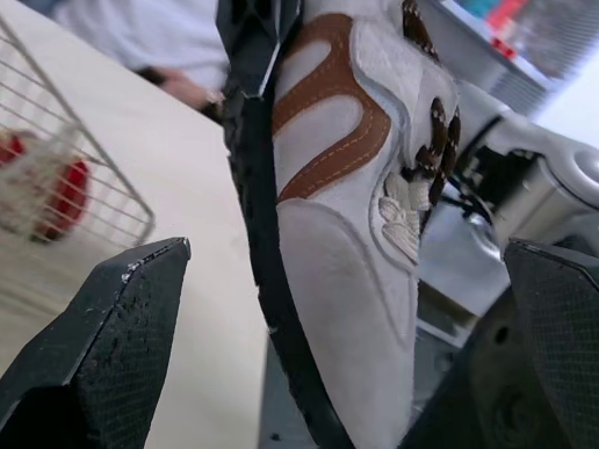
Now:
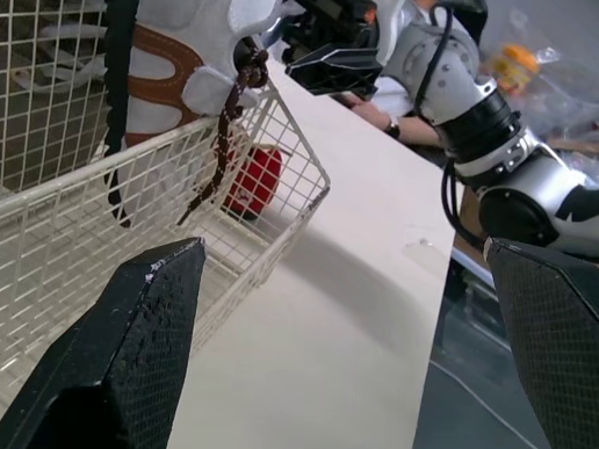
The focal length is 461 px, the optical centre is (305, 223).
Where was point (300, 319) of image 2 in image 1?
hidden
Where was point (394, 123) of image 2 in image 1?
[213, 99]
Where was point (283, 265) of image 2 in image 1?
hidden
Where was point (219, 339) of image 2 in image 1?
hidden
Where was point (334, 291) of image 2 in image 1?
hidden
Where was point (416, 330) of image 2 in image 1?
[251, 327]
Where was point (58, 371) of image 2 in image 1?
on the gripper
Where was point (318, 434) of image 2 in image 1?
out of view
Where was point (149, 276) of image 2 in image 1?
on the gripper
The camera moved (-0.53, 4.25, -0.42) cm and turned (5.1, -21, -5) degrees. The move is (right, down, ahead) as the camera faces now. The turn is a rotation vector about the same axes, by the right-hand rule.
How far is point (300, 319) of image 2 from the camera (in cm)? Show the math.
In image 1: hidden, so can't triangulate
Depth by eye ≈ 36.4 cm
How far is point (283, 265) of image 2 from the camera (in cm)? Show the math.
In image 1: hidden, so can't triangulate
Depth by eye ≈ 40.3 cm
